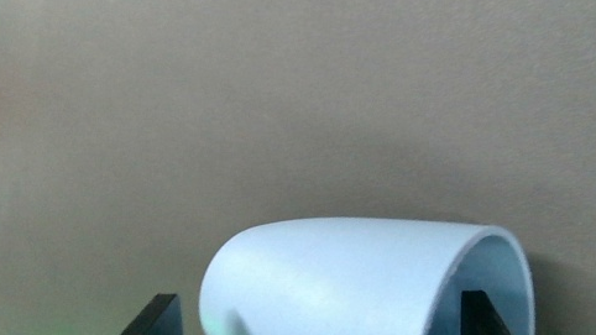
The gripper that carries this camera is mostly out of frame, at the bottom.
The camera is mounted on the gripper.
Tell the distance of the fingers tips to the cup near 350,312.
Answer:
1.8 inches
